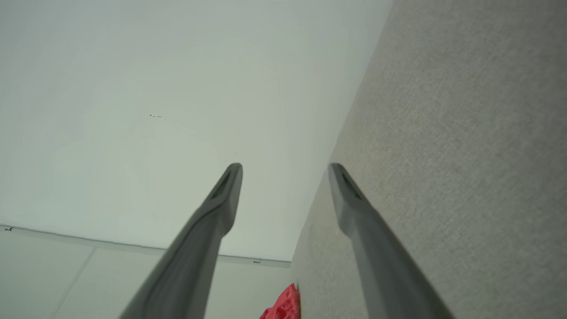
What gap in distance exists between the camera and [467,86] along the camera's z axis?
163 millimetres

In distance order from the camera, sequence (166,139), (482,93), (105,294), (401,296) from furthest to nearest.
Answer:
1. (105,294)
2. (166,139)
3. (482,93)
4. (401,296)

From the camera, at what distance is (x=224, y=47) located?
549mm

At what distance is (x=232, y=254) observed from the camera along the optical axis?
112.6cm

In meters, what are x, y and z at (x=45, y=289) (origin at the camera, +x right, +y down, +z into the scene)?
(-0.937, 0.527, 0.787)

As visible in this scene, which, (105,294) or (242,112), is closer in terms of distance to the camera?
(242,112)

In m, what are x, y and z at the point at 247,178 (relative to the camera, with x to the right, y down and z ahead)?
(-0.128, 0.080, 0.806)

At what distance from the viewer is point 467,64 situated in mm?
165

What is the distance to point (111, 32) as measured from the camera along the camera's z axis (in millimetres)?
530

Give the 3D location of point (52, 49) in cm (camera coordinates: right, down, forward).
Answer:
(-62.5, -29.0, 55.1)

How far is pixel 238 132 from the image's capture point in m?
0.692

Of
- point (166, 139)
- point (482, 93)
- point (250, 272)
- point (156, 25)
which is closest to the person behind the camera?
point (482, 93)

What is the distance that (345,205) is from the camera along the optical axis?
0.082 meters

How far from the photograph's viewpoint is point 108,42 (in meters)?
0.544

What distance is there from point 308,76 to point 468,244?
1.711ft

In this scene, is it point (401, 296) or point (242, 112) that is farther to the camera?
point (242, 112)

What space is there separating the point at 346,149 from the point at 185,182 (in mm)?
667

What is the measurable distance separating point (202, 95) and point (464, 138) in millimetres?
617

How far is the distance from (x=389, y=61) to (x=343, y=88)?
1.031 ft

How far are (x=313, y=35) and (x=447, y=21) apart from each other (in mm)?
381

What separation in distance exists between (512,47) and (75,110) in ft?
3.126

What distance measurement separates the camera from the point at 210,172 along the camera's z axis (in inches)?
31.37

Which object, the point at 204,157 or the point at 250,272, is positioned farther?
the point at 250,272
